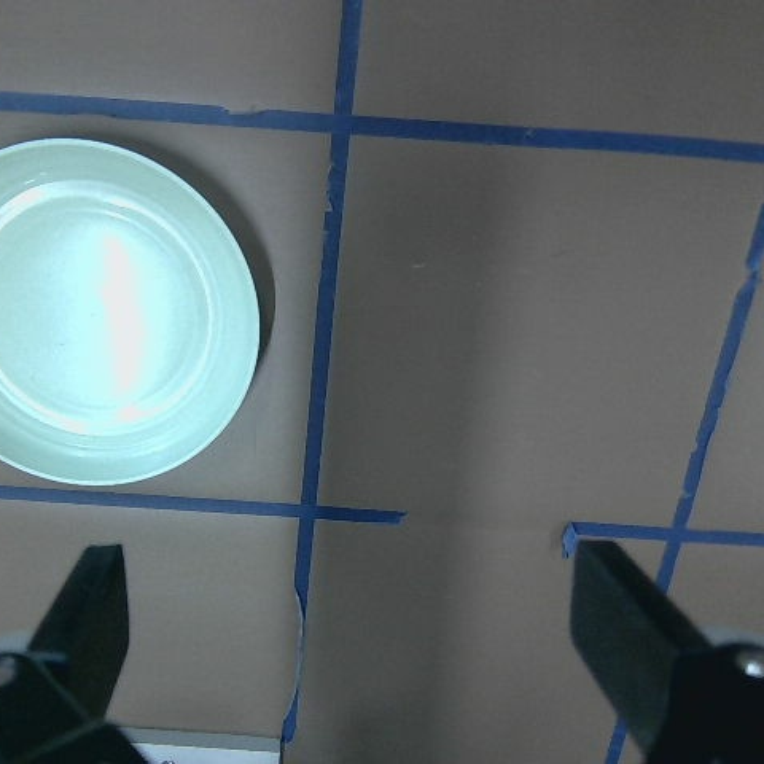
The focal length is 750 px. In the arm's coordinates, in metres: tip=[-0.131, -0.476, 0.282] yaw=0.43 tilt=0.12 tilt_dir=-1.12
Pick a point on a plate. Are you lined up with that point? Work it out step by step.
Plate: pixel (81, 327)
Spot straight below the gripper: (322, 289)
Gap right in the picture ≈ -0.138 m
Gap up in the picture ≈ -0.018 m
Picture right, in the arm's axes = (cos(yaw), sin(yaw)) = (cos(0.43), sin(0.43)) = (0.909, 0.417)
Picture up, in the arm's axes = (-sin(yaw), cos(yaw)) = (-0.417, 0.909)
Move = gap right × picture right + gap up × picture up = -0.138 × (0.909, 0.417) + (-0.018) × (-0.417, 0.909) = (-0.118, -0.074) m
Goal = tip + move = (-0.131, -0.476) + (-0.118, -0.074) = (-0.249, -0.550) m
Distance to move = √((-0.118)² + (-0.074)²) = 0.139 m
Lined up (within 0.02 m)? 0.139 ≥ 0.02, so no
